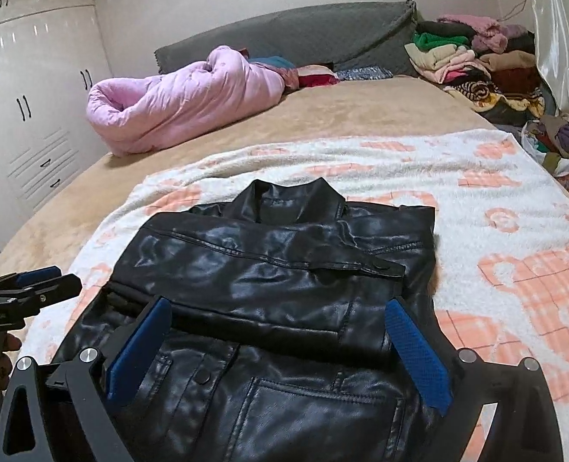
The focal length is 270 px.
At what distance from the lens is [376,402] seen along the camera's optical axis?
0.17 metres

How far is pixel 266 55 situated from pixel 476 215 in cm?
192.3

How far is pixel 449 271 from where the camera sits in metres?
0.27

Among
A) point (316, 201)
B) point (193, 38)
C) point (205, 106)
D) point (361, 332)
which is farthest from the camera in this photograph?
point (193, 38)

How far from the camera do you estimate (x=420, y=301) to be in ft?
0.75

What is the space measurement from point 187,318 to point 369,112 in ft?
2.87

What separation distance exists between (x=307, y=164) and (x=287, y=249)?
30.2 cm

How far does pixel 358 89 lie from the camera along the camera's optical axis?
1.21 meters

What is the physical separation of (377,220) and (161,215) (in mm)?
344

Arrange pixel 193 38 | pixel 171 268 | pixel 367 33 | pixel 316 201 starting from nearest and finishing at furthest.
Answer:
1. pixel 171 268
2. pixel 316 201
3. pixel 367 33
4. pixel 193 38

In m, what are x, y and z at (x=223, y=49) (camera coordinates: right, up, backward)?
(-0.318, 0.967, -1.141)

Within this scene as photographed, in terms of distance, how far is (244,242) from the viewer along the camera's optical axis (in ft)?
1.10

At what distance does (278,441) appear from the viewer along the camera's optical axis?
0.16m

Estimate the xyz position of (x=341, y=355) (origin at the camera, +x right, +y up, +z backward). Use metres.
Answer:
(0.051, -0.110, -0.212)

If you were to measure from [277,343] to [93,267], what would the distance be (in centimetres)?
40.7

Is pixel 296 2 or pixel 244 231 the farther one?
pixel 296 2

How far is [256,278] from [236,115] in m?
0.93

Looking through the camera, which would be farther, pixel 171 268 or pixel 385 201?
pixel 385 201

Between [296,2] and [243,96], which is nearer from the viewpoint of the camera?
[243,96]

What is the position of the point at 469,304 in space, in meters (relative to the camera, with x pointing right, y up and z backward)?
(0.202, -0.081, -0.230)

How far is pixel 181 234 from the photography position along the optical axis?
0.37 m

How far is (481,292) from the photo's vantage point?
0.23 meters

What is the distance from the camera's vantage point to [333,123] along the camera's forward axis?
2.598 ft
